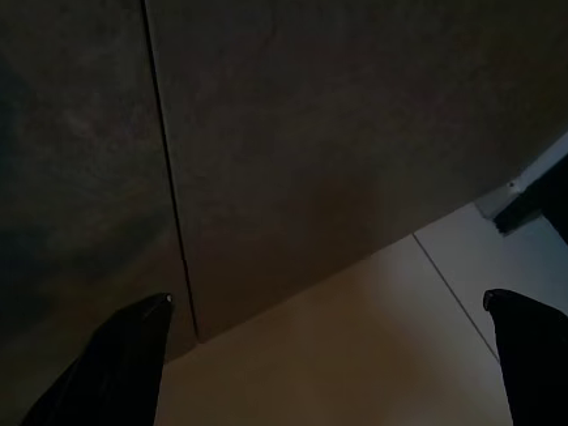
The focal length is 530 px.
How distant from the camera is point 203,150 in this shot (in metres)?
0.261

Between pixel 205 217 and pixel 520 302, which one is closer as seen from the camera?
pixel 520 302

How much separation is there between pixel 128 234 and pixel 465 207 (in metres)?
0.709

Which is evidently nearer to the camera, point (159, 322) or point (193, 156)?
point (159, 322)

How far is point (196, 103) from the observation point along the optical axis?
227 mm

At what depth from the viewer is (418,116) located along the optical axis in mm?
376

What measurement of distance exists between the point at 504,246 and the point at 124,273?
2.352 ft

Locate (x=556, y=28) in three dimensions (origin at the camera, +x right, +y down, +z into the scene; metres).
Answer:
(0.189, -0.128, 0.366)

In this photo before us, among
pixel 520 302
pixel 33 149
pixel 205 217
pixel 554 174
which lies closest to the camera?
pixel 520 302

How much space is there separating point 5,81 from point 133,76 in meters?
0.043

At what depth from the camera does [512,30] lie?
13.13 inches

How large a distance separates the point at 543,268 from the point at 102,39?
2.863 feet

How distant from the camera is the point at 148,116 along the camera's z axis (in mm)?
217

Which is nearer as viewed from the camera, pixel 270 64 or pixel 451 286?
pixel 270 64

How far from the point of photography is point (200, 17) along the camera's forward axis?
18.6 cm

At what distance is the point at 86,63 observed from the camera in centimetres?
17.6

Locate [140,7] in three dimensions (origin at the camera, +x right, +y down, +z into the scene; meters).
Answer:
(-0.045, -0.065, 0.169)

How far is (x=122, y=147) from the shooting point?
22.5 cm

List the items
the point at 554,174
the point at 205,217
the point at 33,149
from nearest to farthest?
the point at 33,149 → the point at 205,217 → the point at 554,174

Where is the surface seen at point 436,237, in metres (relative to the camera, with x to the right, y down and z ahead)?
(0.252, 0.039, 0.863)

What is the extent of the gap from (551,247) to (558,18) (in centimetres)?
63.5

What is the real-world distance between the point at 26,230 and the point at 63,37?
0.112 metres

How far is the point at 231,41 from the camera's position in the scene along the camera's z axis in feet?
0.672
